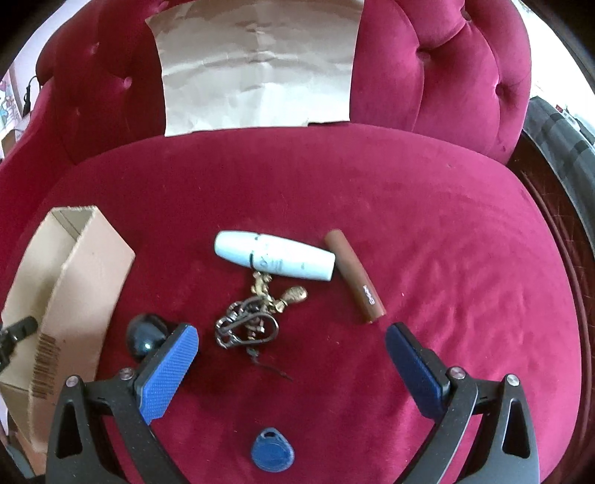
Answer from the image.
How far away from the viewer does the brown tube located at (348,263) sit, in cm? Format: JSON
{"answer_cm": 16.0}

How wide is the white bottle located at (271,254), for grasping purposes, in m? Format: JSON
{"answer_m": 0.026}

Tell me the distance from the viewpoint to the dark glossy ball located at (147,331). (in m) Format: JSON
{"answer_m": 0.116}

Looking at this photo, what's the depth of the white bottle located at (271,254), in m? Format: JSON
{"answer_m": 0.156}

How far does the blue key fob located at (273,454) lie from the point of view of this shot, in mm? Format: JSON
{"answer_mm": 104}

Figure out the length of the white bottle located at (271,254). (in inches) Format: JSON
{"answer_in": 3.5}

